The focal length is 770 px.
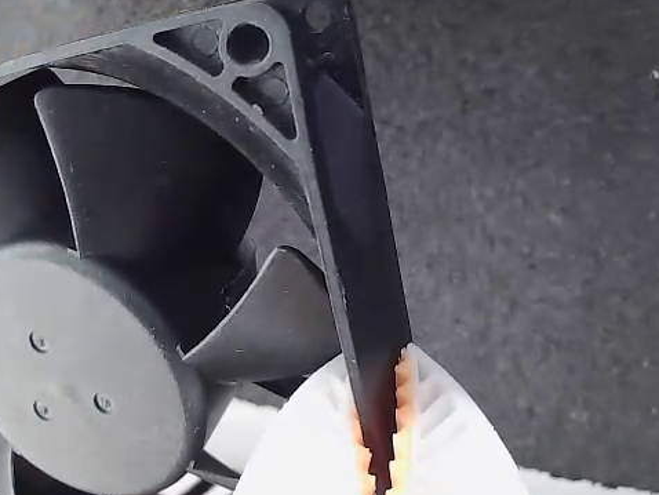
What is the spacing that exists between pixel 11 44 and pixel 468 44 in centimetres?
22.2

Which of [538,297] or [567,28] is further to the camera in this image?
[538,297]

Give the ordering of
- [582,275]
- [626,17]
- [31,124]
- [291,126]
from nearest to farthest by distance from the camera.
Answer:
[291,126]
[31,124]
[626,17]
[582,275]

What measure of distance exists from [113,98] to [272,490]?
2.74 inches

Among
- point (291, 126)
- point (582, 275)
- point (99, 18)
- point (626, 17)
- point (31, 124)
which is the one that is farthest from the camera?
point (99, 18)

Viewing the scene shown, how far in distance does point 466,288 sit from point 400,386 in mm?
110

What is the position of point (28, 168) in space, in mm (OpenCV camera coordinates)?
(-57, -15, 132)

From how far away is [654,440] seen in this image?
0.219 meters

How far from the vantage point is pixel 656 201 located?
20.3cm

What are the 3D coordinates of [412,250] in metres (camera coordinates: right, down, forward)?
(0.027, 0.001, 0.245)

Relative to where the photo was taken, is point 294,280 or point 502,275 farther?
point 502,275

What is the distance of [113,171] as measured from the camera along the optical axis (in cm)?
12.8

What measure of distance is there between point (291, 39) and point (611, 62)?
132 mm

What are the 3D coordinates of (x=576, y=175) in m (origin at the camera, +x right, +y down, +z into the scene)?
(0.072, -0.021, 0.214)

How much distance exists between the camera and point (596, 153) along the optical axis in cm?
20.9

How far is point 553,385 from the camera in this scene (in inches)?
9.14

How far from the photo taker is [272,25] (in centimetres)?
10.2

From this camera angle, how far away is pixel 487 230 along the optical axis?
9.12 inches

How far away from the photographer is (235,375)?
13.9 cm

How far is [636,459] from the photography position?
224 mm

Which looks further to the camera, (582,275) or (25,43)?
(25,43)

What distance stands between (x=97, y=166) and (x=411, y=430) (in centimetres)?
7.0
